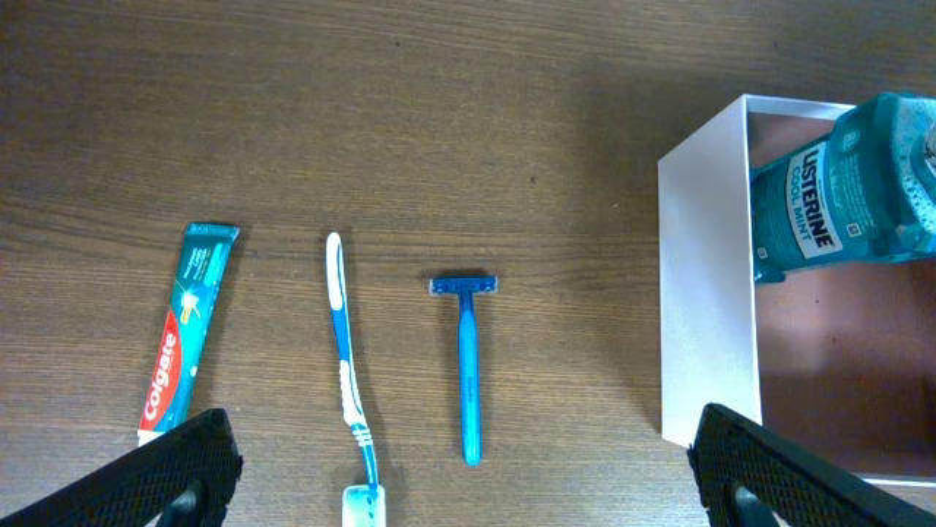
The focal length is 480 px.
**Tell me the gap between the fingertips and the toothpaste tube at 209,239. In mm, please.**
256 mm

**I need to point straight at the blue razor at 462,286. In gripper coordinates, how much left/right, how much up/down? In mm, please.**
left by 3 mm, down by 71 mm

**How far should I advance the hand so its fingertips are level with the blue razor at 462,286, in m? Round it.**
0.19 m

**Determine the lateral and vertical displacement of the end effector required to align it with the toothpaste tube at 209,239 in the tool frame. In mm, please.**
left by 159 mm, down by 41 mm

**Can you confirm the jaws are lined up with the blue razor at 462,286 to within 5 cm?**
no

